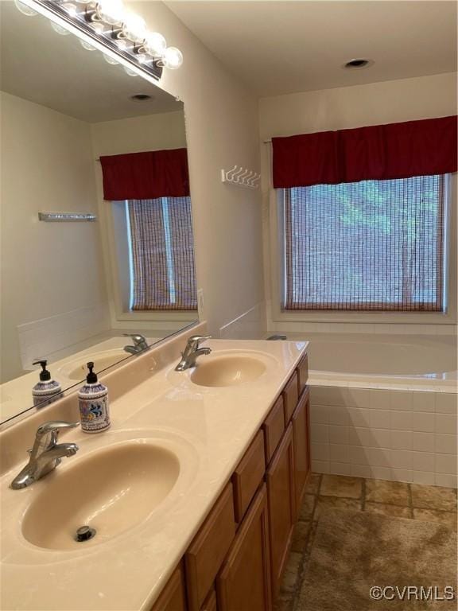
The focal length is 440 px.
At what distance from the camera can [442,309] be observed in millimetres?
3359

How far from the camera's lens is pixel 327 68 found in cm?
287

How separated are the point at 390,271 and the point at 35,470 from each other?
3.02 m

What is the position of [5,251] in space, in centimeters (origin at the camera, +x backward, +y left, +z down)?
(-117, 59, -14)

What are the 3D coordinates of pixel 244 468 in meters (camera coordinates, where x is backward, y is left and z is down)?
(-1.18, -0.04, 0.43)

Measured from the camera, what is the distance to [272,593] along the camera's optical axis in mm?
1460

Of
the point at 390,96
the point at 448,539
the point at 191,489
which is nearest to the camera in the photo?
the point at 191,489

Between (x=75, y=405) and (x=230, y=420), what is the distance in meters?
0.48

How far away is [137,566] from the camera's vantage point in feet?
2.44

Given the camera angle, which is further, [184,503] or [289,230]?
[289,230]

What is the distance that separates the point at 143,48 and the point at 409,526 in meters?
2.39

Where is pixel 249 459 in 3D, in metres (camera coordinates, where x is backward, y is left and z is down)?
(-1.22, -0.06, 0.42)

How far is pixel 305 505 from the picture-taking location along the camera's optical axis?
229 centimetres

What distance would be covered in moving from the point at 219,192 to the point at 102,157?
1.11 m

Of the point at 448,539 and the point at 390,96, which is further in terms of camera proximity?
the point at 390,96

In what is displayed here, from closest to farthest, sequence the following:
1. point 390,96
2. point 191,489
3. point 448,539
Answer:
point 191,489 → point 448,539 → point 390,96

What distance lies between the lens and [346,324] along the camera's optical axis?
11.8 feet

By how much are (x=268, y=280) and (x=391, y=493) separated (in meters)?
1.89

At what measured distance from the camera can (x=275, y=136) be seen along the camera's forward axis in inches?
137

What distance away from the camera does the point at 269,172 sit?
11.7 ft

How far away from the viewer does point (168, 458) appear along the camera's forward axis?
3.75 ft

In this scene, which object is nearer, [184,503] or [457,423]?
[184,503]

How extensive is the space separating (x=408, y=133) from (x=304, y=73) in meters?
0.85
